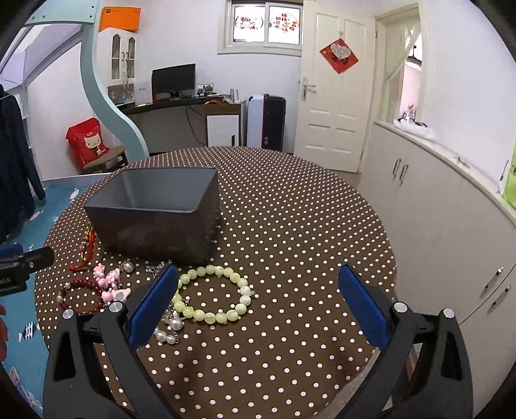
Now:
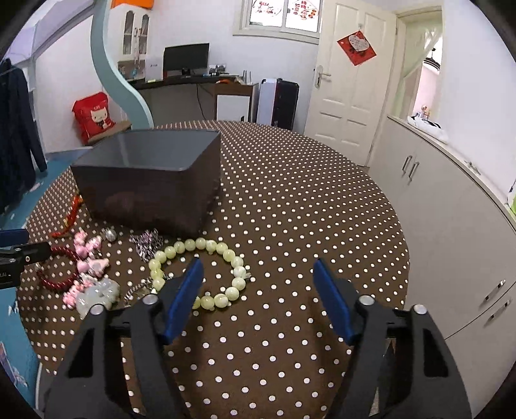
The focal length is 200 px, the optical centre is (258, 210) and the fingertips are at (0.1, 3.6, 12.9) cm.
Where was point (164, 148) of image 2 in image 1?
[169, 188]
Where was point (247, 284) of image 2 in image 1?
[252, 300]
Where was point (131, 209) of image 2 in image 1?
[144, 243]
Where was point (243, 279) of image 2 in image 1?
[248, 296]
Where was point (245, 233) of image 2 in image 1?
[247, 257]
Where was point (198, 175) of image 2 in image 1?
[202, 212]
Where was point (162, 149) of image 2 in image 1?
[166, 189]
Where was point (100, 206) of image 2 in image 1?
[113, 241]
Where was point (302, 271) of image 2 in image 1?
[297, 285]
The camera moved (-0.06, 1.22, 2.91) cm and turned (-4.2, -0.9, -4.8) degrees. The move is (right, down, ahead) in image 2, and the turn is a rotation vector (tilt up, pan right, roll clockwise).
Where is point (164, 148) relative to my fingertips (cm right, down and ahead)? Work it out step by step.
In image 1: (169, 188)
Lens distortion: too large to triangulate
Estimated depth ≈ 15.4 cm
Right of the camera ≈ -8.1 cm
Down from the camera ≈ -5.3 cm
From the fingertips = (right, down, depth) - fingertips = (-8.1, -5.3, 15.4) - (0.1, 3.6, 12.9) = (-8.2, -8.9, 2.5) cm
Is that point where the fingertips would close? no
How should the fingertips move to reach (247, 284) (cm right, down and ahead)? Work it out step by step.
In image 1: (252, 300)
Lens distortion: small
With the camera's turn undone = (252, 300) rotated by (4.2, 0.9, 4.8) degrees = (249, 282)
Shift in x = 249 - 247 = 2 px, too small to triangulate
Estimated depth ≈ 13.9 cm
Right of the camera ≈ -0.8 cm
Down from the camera ≈ 5.4 cm
From the fingertips = (right, down, depth) - fingertips = (-0.8, 5.4, 13.9) - (0.1, 3.6, 12.9) = (-0.9, 1.8, 1.0) cm
Is that point where the fingertips would close? no
